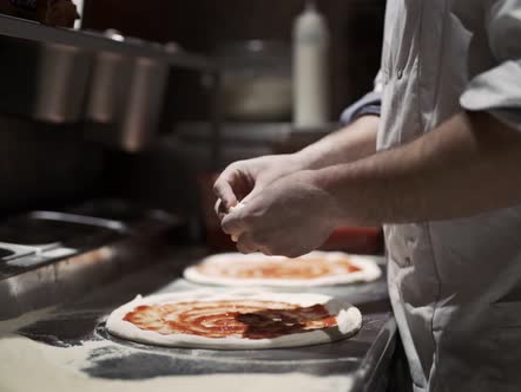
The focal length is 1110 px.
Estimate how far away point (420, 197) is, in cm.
112.9
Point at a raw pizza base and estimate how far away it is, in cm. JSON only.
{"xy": [236, 343], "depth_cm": 123.5}
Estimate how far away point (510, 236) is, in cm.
121.1
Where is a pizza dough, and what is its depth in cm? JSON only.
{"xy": [235, 319], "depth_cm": 134.3}
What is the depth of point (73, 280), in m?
1.54
